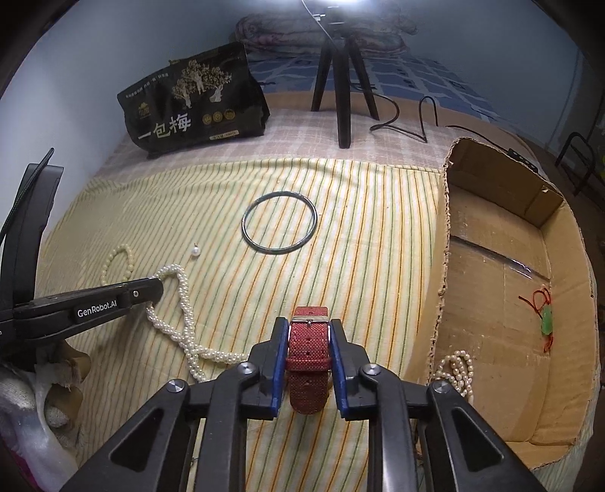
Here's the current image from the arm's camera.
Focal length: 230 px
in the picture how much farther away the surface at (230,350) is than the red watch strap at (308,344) about 0.050 m
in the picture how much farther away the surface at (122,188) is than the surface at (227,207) about 0.051 m
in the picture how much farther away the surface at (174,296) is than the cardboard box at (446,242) about 0.071 m
